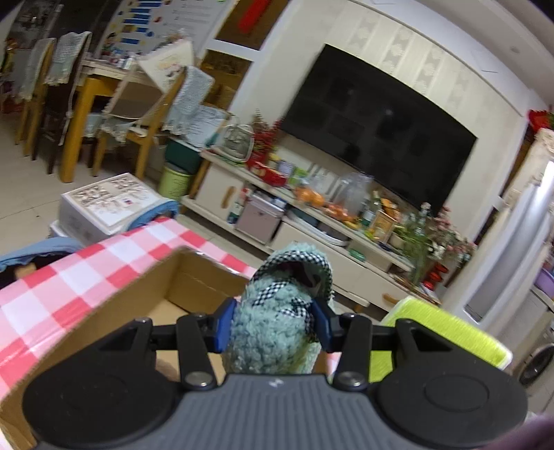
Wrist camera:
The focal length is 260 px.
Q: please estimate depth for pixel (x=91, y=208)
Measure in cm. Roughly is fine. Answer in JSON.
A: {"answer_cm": 43}
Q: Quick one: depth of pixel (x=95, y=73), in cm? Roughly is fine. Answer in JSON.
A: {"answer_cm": 90}
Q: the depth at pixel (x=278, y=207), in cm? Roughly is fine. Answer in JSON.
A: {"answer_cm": 136}
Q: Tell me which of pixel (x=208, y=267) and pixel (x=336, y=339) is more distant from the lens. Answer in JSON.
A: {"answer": "pixel (x=208, y=267)"}
